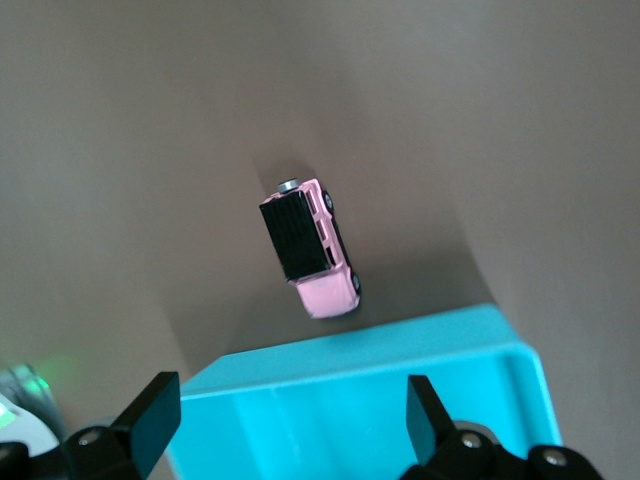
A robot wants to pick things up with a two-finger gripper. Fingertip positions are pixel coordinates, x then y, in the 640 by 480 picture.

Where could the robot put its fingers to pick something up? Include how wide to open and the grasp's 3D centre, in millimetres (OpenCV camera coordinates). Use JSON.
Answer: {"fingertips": [[273, 253], [356, 231]], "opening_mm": 81, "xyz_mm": [-8, 1, 350]}

